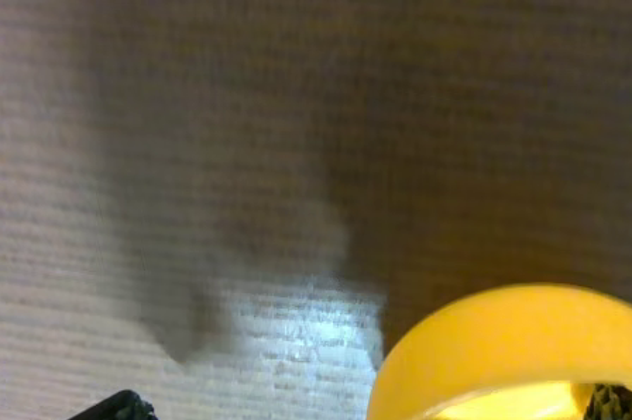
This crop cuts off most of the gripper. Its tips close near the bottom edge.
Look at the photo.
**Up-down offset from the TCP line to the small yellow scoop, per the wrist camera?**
up: 2.7 centimetres

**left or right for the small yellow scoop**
right

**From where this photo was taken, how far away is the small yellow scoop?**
6.7 centimetres

